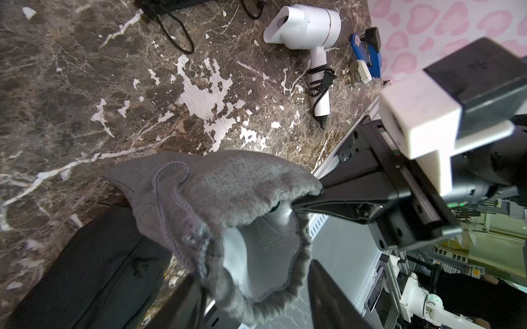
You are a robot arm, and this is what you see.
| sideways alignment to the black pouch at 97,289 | Left by 14.0cm |
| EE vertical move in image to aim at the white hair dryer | Up |
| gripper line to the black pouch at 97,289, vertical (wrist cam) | Down by 7.7cm |
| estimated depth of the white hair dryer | 32.2cm |
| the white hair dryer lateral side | Right |
